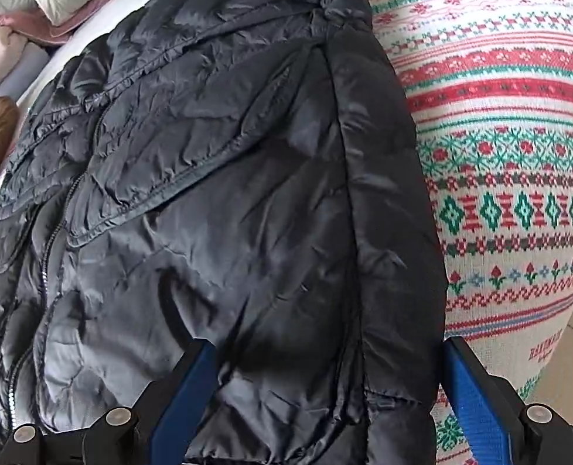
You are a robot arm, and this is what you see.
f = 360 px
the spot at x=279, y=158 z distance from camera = 5.8 in
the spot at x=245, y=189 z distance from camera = 5.8 in
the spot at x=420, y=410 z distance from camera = 3.7 in
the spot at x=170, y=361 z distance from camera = 4.9 in
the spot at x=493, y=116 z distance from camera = 5.9 in
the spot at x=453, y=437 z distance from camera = 4.5 in
